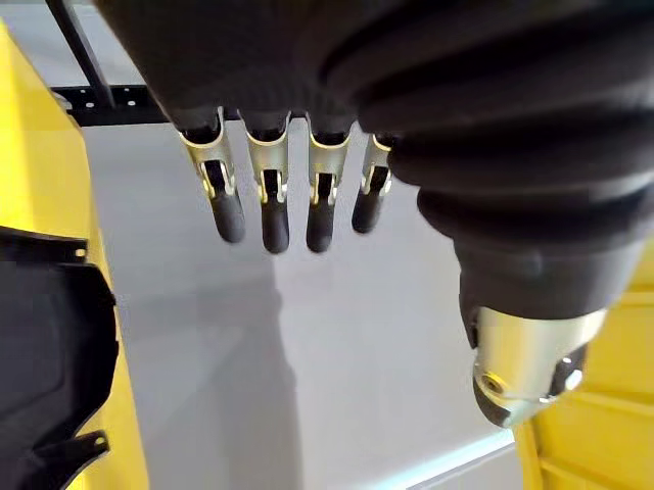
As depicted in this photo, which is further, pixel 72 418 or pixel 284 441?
pixel 284 441

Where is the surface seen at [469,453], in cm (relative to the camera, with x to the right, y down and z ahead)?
(37.4, 55.2, 86.6)

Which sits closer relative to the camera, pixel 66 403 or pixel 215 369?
pixel 66 403

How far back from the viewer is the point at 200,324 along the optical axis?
0.669 meters

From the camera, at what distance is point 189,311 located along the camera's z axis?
2.182 ft

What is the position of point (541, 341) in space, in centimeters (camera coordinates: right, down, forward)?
(9.0, 3.7, 13.6)

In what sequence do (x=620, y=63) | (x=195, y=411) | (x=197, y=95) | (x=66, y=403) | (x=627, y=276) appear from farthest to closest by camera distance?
(x=195, y=411)
(x=66, y=403)
(x=627, y=276)
(x=197, y=95)
(x=620, y=63)

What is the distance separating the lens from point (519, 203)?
93 mm

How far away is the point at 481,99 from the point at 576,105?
1.9cm

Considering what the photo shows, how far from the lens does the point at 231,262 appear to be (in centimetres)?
71.0

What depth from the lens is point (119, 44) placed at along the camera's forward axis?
718 millimetres

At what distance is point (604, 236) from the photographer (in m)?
0.086

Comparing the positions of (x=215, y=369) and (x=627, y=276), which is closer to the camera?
(x=627, y=276)

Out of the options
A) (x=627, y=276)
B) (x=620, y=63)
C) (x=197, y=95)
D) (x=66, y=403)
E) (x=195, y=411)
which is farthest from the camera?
(x=195, y=411)

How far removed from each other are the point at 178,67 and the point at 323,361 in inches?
29.41

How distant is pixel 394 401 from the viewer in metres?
0.805

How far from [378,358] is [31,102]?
0.774 m

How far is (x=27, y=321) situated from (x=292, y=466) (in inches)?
26.83

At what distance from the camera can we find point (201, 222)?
700mm

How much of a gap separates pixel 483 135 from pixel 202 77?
0.071m

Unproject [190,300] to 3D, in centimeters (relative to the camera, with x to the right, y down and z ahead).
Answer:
(-31.4, 9.7, 66.9)

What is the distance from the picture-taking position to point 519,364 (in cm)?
14.9

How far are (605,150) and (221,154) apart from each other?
0.438 feet
